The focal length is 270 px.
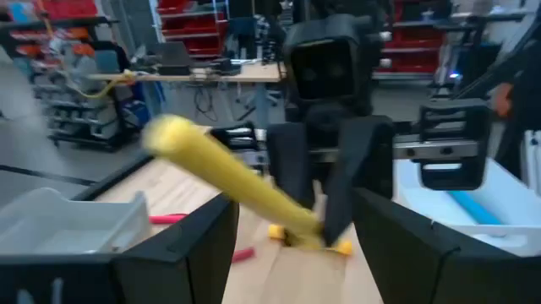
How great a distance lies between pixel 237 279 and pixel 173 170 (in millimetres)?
353

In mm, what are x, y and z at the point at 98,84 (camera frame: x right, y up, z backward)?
(-1656, 664, -2581)

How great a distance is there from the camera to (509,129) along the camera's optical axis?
0.440 m

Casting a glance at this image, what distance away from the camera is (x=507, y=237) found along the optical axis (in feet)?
0.963

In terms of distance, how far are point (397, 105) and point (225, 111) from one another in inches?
87.73

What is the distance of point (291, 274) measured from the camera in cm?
34.8

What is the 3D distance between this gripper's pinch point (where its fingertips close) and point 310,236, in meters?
0.019

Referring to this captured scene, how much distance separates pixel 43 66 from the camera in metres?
2.736

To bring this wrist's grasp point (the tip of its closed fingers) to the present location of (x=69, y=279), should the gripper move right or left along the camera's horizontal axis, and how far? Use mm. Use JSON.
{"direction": "left", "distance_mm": 36}

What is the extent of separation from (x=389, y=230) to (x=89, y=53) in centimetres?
304.7

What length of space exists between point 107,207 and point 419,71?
14.897 feet

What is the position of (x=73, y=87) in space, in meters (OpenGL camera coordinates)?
(-1.863, 0.631, -2.541)

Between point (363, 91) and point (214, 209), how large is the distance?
142 mm

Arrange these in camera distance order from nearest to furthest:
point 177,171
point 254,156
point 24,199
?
1. point 254,156
2. point 24,199
3. point 177,171

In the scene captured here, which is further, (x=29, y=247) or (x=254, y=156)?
(x=29, y=247)

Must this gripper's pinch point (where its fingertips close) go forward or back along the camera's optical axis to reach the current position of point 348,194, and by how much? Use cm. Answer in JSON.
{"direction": "forward", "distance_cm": 2.5}

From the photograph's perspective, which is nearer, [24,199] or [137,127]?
[24,199]

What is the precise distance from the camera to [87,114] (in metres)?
2.761

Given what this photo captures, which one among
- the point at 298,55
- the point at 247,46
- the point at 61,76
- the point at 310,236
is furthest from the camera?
the point at 247,46

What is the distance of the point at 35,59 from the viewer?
9.218ft

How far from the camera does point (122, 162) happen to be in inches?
102.40

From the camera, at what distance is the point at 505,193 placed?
37.2 cm

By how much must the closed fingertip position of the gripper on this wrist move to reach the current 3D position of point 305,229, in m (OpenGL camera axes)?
(0.003, -0.012, -0.003)

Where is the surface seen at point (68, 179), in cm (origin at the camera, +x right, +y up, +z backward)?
(-180.6, -21.9, -239.2)

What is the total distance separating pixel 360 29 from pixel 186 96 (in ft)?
12.629

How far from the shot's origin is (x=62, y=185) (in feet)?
7.603

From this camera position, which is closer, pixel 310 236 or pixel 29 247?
pixel 310 236
